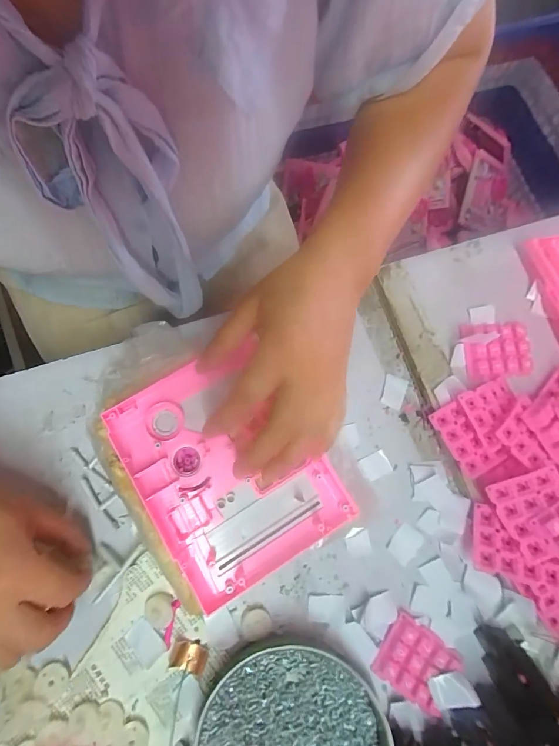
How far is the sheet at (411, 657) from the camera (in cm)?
27.0
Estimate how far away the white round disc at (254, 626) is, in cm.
27.9
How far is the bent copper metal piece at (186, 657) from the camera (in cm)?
26.8
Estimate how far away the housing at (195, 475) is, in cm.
27.1
